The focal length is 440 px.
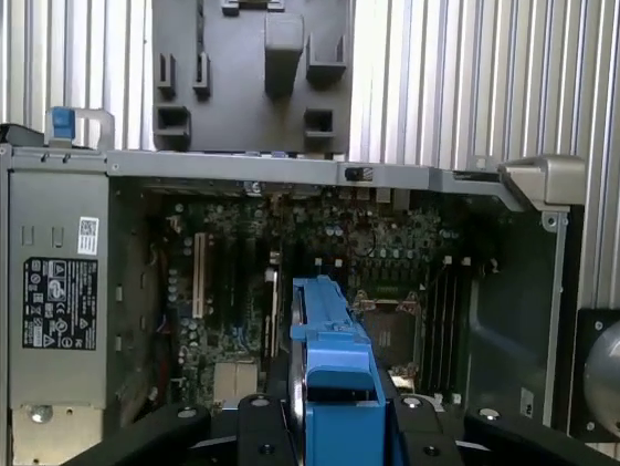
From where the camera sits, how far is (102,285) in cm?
29.5

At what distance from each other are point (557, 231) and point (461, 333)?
0.604ft

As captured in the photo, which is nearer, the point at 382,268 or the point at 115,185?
the point at 115,185

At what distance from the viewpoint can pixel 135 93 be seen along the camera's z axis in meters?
0.454

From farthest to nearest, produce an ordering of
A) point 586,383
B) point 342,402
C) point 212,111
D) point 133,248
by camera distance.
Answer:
1. point 586,383
2. point 212,111
3. point 133,248
4. point 342,402

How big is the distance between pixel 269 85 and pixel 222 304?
227 mm

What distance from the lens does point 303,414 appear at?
4.49 inches

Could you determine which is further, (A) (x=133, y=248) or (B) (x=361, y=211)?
(B) (x=361, y=211)

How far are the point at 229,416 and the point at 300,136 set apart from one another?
385mm

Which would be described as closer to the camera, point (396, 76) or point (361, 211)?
point (361, 211)

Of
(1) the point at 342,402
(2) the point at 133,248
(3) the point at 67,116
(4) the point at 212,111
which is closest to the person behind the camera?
(1) the point at 342,402

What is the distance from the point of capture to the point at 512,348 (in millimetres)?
394

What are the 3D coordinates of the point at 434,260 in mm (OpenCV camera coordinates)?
(132, 30, 467)

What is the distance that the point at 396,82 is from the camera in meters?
0.480

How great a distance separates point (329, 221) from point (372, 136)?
108mm

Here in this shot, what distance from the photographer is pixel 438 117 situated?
486mm

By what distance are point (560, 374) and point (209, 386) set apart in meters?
0.321

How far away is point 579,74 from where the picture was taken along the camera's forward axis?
1.656 feet

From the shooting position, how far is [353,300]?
0.457m

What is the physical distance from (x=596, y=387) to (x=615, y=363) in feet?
0.121

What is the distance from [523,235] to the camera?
37.9 cm

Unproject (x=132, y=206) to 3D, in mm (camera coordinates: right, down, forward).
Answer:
(-142, -21, 343)

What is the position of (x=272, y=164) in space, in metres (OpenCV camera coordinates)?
(-0.026, -0.047, 0.299)
